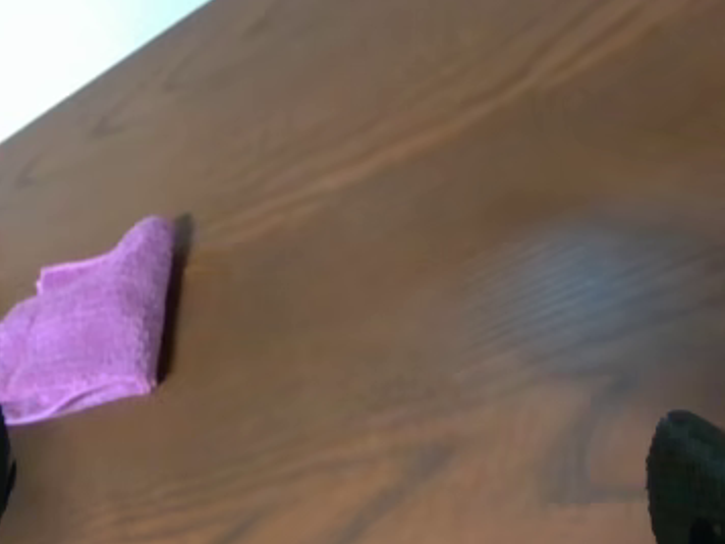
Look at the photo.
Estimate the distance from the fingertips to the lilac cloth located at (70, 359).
About 380 mm from the lilac cloth located at (70, 359).
